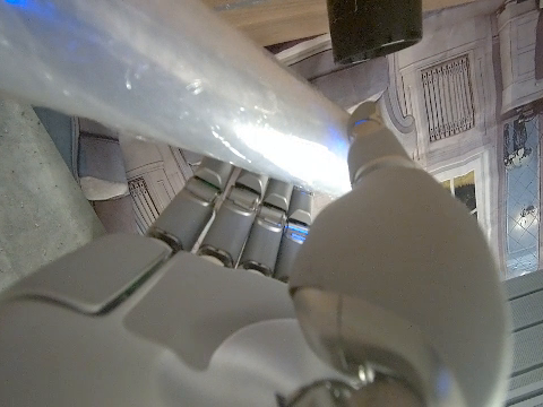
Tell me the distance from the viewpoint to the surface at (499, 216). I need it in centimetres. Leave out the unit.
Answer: 74.4
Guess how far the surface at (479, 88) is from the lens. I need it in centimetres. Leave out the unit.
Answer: 64.8
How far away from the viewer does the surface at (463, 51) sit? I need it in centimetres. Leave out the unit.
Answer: 62.4
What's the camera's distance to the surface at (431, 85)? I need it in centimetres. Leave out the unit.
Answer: 64.2
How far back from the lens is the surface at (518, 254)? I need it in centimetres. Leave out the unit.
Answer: 78.4
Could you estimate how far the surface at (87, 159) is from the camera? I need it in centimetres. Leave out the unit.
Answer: 63.5
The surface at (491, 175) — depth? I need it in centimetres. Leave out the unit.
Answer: 71.0
